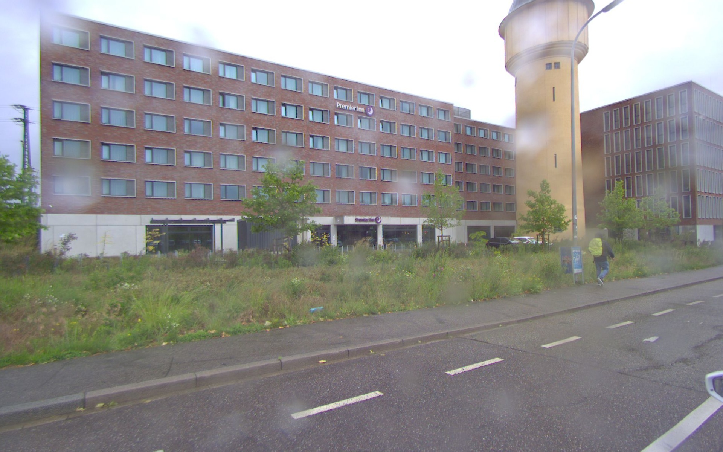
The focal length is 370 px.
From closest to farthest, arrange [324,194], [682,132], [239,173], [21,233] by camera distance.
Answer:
1. [21,233]
2. [239,173]
3. [324,194]
4. [682,132]

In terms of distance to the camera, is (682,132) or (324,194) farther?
(682,132)

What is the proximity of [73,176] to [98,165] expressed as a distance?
2.04 meters

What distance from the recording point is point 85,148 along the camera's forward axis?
31663mm

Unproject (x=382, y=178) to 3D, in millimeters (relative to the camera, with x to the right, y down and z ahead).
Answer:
(2309, -6212, 47648)

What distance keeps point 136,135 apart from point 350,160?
2222 cm

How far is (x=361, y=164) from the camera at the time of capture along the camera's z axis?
46310mm

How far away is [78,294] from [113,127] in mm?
31402

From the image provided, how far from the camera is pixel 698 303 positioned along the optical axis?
27.2 feet

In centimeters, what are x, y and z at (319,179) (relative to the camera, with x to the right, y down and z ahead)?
(-516, -555, 4300)

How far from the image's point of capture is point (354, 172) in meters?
45.5

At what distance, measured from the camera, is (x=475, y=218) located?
6231 centimetres

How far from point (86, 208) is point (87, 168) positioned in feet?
10.8

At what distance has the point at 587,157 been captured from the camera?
60.1m

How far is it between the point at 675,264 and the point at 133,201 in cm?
3926

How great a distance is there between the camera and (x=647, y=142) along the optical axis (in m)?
53.1

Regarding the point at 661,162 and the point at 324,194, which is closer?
the point at 324,194

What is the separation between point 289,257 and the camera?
16009mm

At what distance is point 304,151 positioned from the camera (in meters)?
42.0

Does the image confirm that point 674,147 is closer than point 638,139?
Yes

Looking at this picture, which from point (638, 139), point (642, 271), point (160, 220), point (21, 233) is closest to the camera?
point (21, 233)

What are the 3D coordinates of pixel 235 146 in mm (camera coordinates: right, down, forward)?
(-13241, -8099, 38100)

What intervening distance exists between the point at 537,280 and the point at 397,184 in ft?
125
